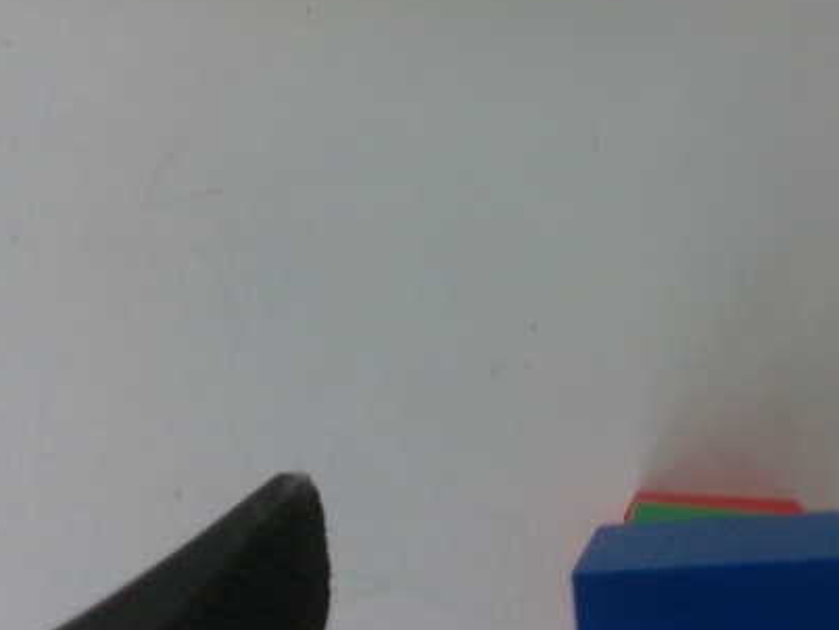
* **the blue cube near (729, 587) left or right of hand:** Right
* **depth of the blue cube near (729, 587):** 16.2 centimetres
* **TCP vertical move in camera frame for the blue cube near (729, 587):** Down
